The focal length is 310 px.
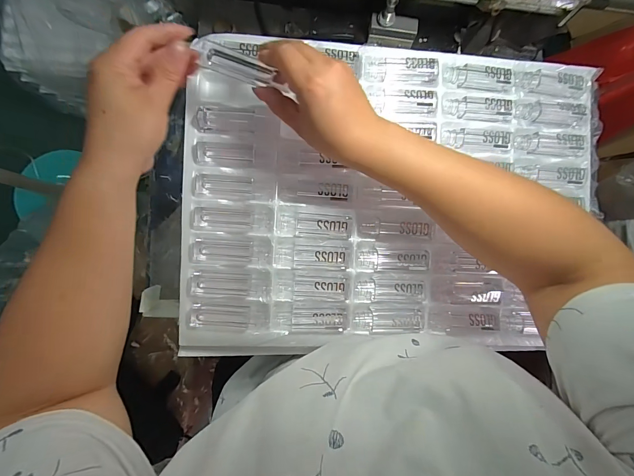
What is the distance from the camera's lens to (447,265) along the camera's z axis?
13.47 inches

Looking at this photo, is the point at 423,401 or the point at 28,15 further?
the point at 28,15

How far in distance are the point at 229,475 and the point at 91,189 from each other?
21.7 centimetres

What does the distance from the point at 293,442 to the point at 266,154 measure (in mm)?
255

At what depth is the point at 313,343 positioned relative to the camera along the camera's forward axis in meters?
0.347

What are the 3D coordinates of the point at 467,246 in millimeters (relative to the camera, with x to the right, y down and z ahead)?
(133, 7, 270)

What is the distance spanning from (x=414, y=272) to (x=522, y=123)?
21.4 cm

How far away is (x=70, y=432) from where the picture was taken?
225 millimetres

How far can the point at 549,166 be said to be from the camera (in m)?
0.339

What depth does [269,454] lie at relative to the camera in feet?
0.635

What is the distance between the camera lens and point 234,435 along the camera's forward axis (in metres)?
0.215

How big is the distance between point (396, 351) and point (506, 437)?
0.113 metres

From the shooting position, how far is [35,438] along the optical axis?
0.721 feet

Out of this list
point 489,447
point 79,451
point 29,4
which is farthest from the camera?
point 29,4

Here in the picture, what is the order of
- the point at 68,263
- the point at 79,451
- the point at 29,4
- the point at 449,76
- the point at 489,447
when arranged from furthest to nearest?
the point at 29,4 → the point at 449,76 → the point at 68,263 → the point at 79,451 → the point at 489,447

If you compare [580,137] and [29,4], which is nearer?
[580,137]

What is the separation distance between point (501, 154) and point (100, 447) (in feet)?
1.457

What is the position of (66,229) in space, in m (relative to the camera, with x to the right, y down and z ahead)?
(-0.185, -0.007, 0.243)

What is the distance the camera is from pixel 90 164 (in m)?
0.239

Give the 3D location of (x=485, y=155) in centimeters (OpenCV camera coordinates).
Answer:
(19.0, -9.3, 34.1)

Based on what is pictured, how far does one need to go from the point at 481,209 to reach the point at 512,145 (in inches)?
6.49

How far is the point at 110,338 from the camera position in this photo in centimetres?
27.4

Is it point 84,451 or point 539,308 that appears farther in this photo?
point 539,308
